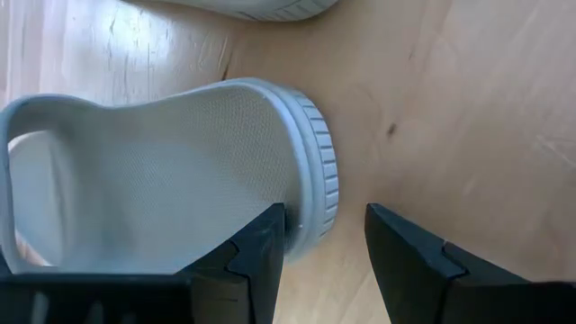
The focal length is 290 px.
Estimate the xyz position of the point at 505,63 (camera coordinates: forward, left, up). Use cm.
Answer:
(8.3, -6.2, 2.9)

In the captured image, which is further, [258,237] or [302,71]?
[302,71]

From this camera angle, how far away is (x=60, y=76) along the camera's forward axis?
0.753 feet

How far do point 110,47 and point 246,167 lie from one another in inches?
5.78

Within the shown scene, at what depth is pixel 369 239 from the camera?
99 millimetres

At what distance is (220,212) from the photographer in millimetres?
130

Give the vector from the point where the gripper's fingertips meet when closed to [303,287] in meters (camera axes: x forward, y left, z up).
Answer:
(0.013, 0.005, -0.032)

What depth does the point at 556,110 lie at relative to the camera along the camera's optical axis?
0.077 m

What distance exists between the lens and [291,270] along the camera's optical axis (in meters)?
0.125

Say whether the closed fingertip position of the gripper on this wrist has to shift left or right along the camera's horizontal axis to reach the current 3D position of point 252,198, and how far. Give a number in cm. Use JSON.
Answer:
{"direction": "left", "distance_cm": 2.6}

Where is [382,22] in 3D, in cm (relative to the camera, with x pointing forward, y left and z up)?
(10.0, -3.2, 5.0)

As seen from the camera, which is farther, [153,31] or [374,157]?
[153,31]

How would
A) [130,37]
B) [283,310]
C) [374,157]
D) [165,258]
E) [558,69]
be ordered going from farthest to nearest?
[130,37], [165,258], [283,310], [374,157], [558,69]

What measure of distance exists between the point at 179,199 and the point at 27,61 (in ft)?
0.807

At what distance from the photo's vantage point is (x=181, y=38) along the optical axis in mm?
154

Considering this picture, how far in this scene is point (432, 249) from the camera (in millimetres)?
69

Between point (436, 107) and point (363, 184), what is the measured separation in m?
0.036

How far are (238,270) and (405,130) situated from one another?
0.070 m

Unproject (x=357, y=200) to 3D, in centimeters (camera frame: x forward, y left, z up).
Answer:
(10.8, -2.5, -1.3)

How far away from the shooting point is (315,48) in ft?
0.373

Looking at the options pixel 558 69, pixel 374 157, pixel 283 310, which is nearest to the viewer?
pixel 558 69

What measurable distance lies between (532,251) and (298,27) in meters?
0.109

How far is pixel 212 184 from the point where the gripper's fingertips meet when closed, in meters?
0.051

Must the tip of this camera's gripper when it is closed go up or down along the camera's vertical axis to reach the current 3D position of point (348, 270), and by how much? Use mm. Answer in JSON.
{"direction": "down", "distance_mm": 21}

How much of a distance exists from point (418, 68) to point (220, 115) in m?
0.076

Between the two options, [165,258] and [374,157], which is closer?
[374,157]

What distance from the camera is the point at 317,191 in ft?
0.343
